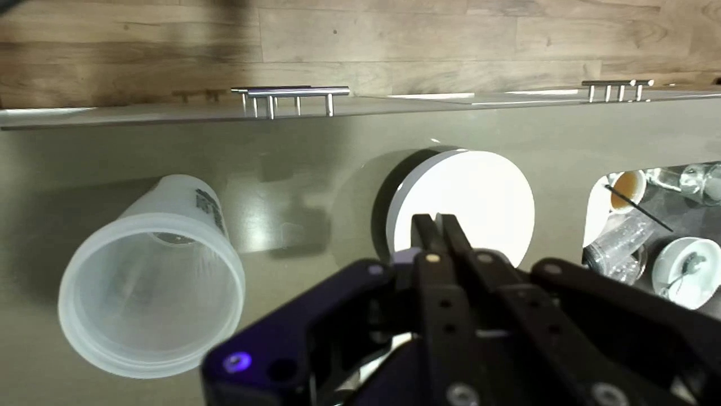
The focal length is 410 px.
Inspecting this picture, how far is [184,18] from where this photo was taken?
3.743 feet

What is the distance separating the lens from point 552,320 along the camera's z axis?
0.091 meters

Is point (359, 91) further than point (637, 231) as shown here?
Yes

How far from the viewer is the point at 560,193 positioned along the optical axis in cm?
54.1

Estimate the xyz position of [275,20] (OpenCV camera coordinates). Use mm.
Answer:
(-260, -543, 1226)

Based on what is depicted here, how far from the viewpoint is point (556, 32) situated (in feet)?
5.144

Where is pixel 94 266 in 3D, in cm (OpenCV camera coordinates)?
(-14.5, 3.4, 22.4)

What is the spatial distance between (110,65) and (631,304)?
1.314 metres

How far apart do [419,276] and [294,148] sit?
313 mm

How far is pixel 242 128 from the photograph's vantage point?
389 mm

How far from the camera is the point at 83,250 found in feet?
0.690

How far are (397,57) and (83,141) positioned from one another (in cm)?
118.2

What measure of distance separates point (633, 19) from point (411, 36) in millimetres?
991

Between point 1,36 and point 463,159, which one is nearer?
point 463,159

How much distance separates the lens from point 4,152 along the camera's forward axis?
0.330 metres

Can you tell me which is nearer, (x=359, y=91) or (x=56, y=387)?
(x=56, y=387)

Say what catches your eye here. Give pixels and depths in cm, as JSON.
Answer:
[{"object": "grey-brown counter", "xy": [563, 135], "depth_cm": 52.0}]

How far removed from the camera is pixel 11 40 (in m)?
1.026
